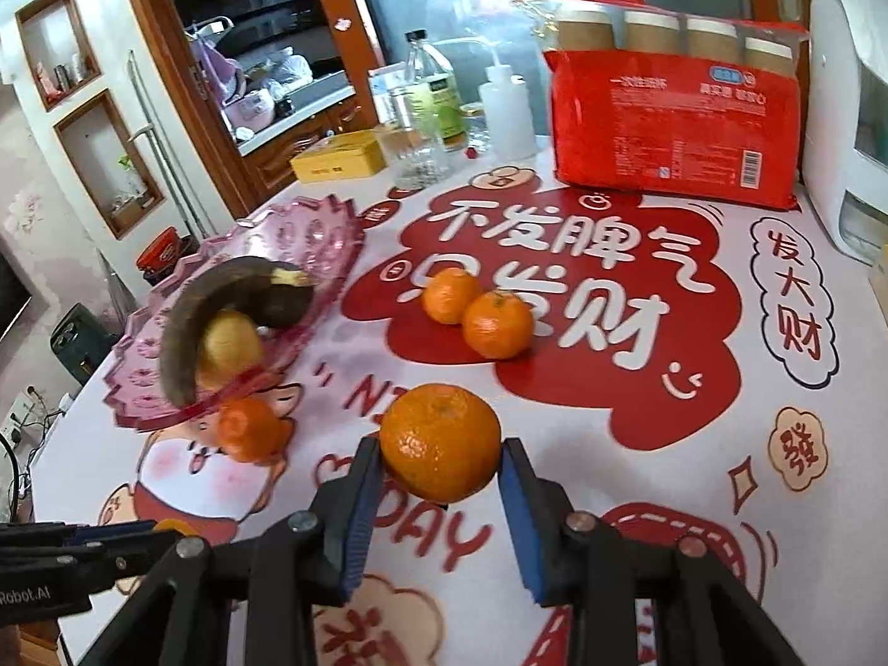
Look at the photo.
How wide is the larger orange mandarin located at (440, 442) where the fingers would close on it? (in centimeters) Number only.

3.8

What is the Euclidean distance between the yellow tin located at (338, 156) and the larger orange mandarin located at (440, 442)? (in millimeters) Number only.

562

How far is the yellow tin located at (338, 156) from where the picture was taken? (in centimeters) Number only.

53.5

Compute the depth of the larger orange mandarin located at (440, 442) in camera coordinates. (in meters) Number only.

0.106

